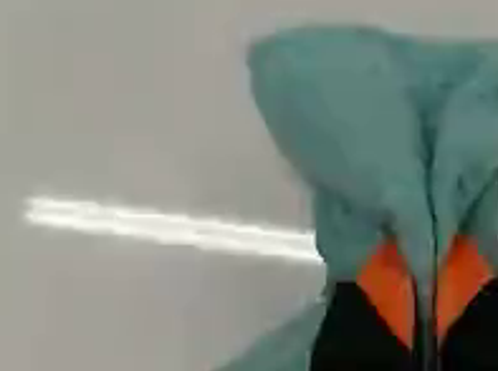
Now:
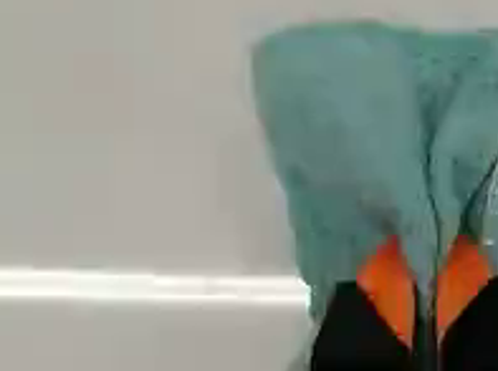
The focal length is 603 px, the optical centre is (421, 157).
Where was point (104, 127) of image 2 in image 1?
[372, 1]
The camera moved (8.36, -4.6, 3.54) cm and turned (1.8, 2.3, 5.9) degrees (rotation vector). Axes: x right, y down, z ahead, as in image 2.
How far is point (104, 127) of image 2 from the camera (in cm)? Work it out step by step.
In image 1: (372, 1)
Lens distortion: small
Corrected for the turn = (372, 1) rotated by (-1.8, -2.3, -5.9) degrees = (333, 27)
Parallax in x = 333 - 104 = 229 px
Pixels from centre = 333 - 421 = -88 px
Depth = (focal length * move right - pixels from centre * move ahead) / parallax = (603 * 8.36 - (-88) * 3.54) / 229 = (5041.08 - (-311.52)) / 229 = 5352.6 / 229 = 23.4 cm
